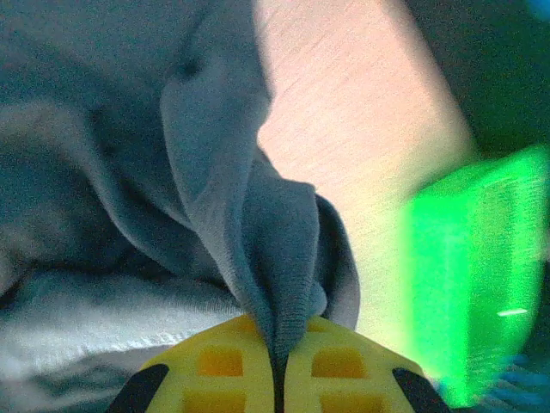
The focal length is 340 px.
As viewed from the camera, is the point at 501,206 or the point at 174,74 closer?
the point at 174,74

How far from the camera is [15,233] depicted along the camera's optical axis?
0.668ft

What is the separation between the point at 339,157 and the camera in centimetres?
39.7

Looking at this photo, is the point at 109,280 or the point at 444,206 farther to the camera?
the point at 444,206

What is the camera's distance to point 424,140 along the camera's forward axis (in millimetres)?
499

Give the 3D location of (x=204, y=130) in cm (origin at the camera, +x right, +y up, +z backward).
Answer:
(-4.6, 5.0, -21.9)

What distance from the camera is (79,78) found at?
0.733ft

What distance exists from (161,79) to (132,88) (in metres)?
0.02

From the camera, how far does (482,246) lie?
65.8cm

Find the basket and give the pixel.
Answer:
[473, 274]

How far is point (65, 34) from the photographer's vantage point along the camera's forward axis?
21.7cm

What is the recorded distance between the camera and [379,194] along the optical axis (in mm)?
455

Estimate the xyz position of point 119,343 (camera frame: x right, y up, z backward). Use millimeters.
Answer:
(-100, -89, -214)

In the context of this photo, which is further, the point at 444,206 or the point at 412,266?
the point at 412,266

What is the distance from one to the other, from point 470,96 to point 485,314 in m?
0.45

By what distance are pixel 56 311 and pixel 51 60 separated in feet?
0.53

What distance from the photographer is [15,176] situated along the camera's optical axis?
0.21m

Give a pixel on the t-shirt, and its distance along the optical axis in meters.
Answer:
[129,130], 0.240 meters

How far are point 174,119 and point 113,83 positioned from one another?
0.06 meters
